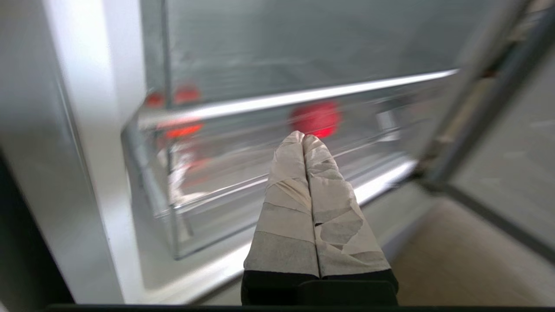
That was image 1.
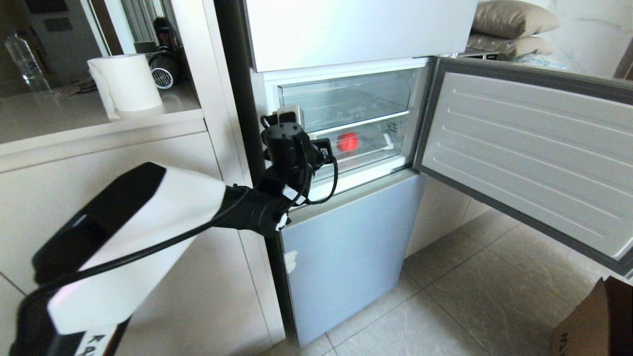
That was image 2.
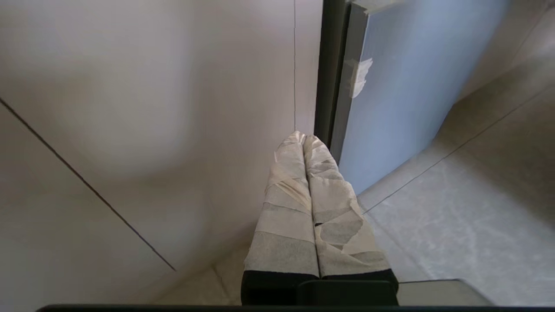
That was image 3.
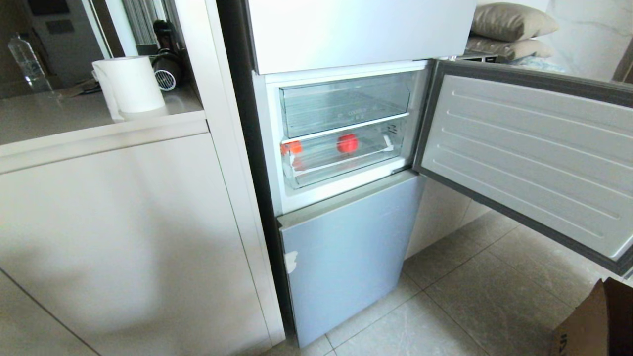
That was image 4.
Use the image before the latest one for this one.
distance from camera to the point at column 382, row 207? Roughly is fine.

approximately 1.1 m

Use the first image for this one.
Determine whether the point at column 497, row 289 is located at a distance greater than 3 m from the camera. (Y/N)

N

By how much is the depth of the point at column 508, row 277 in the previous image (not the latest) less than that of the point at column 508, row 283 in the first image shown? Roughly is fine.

0.5 m

